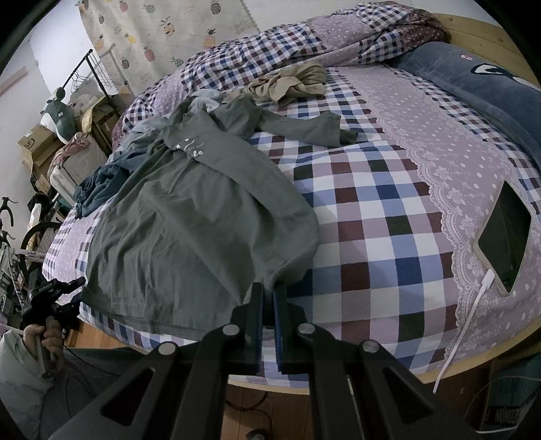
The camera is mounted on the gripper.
Query: What depth does the camera see the point at (428, 271) at in centimetres?
Result: I'd estimate 14.1 cm.
Query: Find the distance between the point at (375, 370) and the point at (364, 313). I need it in centimetres.
Result: They're about 10.8 cm apart.
Query: Does the camera see the point at (375, 370) at a greater distance than the point at (339, 191)?
Result: No
Query: Need depth of the point at (364, 313) from the camera. I need it in centimetres.
Result: Maybe 15.0 cm.
Query: What is the depth value of the point at (242, 253) in centimetres?
Result: Roughly 19.6 cm.
Query: How far is the point at (299, 167) beyond the point at (362, 255) as seen from the camera in centimetres?
Result: 9.3 cm more distance.
Query: What distance separates the point at (362, 255) from the point at (428, 271) in centimetres?
Result: That's roughly 6.7 cm.
